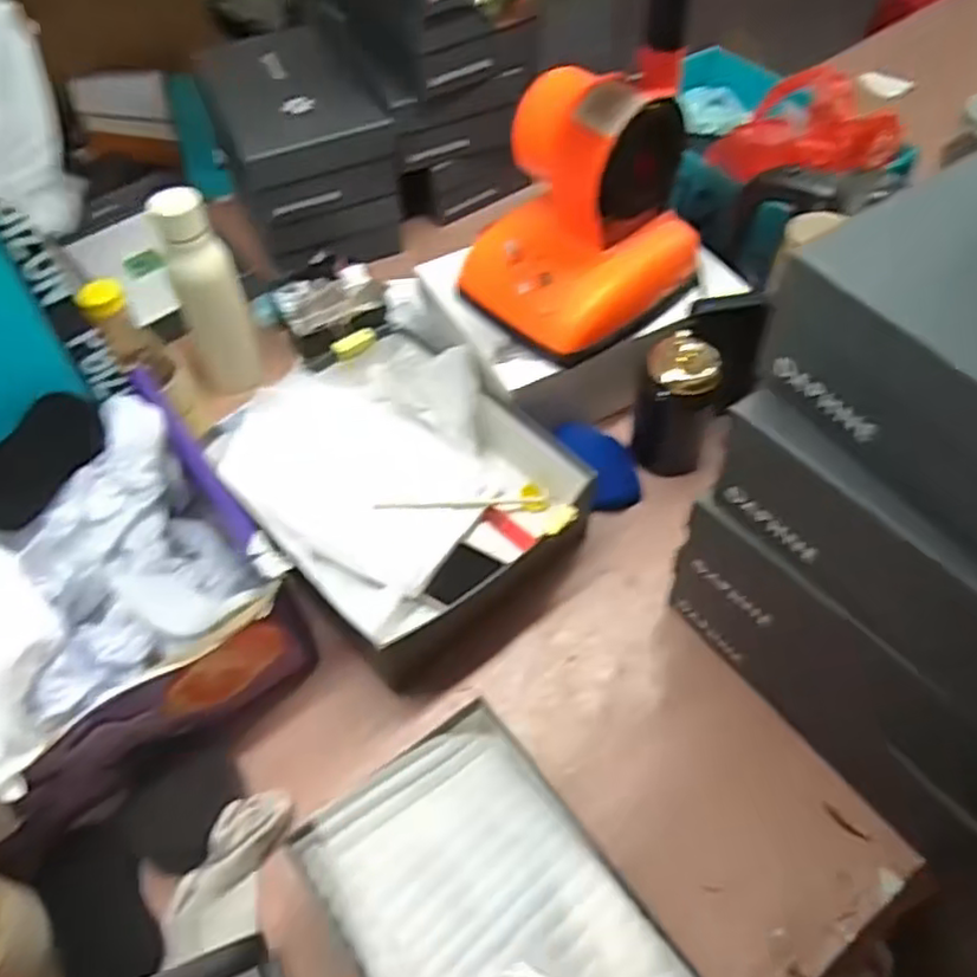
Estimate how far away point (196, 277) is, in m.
0.823
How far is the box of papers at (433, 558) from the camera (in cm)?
77.4
